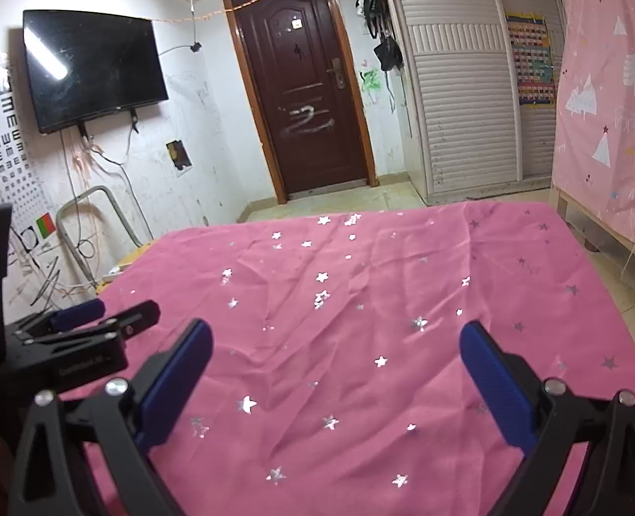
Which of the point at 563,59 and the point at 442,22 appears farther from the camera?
the point at 442,22

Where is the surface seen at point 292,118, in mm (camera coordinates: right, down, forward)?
(-217, -1157, 2334)

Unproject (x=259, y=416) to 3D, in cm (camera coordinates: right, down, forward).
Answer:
(-3.7, 9.7, 16.4)

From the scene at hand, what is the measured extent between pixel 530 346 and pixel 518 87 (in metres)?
2.153

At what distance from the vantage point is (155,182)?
1.427 metres

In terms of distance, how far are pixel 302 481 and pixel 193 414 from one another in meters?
0.089

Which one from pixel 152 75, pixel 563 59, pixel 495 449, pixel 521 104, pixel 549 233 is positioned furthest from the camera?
pixel 521 104

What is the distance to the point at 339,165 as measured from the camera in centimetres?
251.9

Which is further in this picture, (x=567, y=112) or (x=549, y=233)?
(x=567, y=112)

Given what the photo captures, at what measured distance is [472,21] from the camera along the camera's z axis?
1253 millimetres

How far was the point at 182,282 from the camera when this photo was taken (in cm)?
32.9

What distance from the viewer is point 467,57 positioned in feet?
4.589

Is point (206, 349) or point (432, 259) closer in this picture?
point (206, 349)

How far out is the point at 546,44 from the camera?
124.4 centimetres

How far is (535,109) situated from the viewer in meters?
1.517

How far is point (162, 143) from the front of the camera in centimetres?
149.6

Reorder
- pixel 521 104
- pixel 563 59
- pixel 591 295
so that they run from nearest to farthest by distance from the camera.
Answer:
1. pixel 591 295
2. pixel 563 59
3. pixel 521 104

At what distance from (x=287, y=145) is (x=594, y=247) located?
2.376 metres

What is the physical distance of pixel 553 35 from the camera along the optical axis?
1.186 metres

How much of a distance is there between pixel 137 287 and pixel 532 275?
0.438 m

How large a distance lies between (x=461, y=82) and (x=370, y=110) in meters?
0.856

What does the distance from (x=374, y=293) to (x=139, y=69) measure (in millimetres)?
1685

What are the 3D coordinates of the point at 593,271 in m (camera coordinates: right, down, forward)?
(0.229, 0.016, 0.173)
